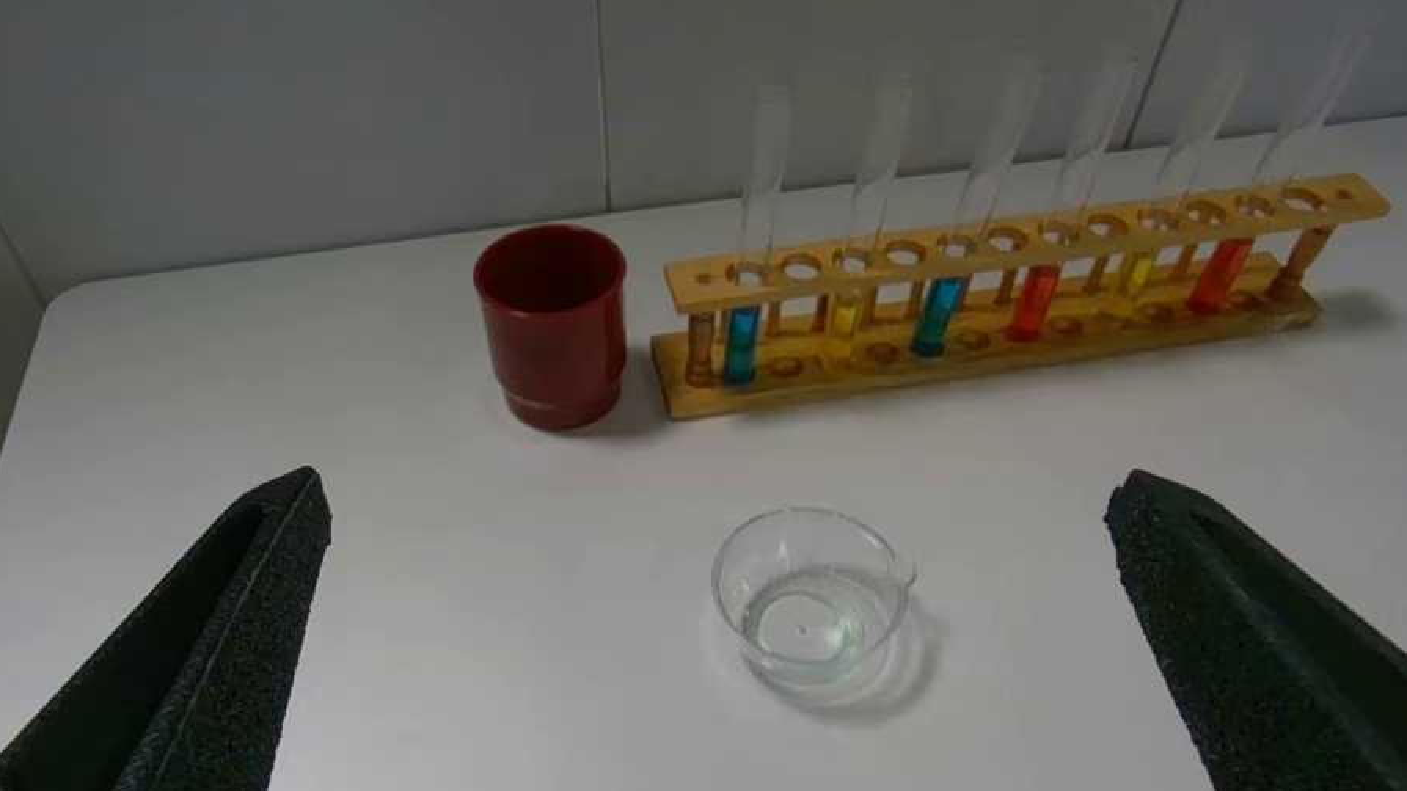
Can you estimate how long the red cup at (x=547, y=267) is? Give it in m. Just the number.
0.111
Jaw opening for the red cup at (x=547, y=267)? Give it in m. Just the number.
0.072
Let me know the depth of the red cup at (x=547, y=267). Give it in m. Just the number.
0.571
